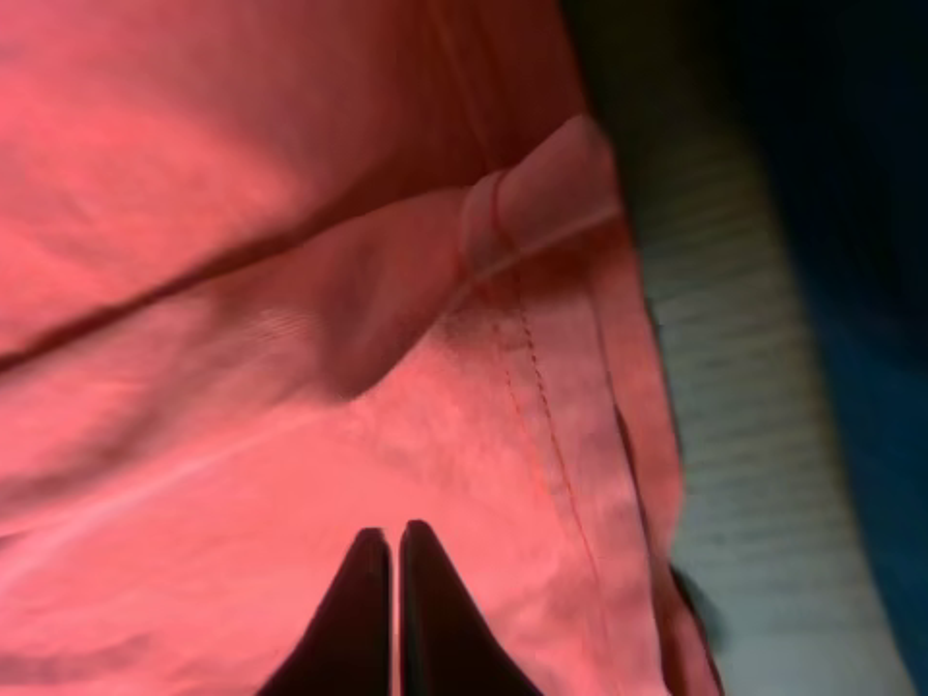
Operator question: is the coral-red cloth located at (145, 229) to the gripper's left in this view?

yes

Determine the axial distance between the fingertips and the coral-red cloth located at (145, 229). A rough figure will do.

Looks like 2 inches.

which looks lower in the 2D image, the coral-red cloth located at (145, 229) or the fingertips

In the 2D image, the fingertips appear lower than the coral-red cloth located at (145, 229).

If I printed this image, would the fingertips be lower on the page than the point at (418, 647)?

No.

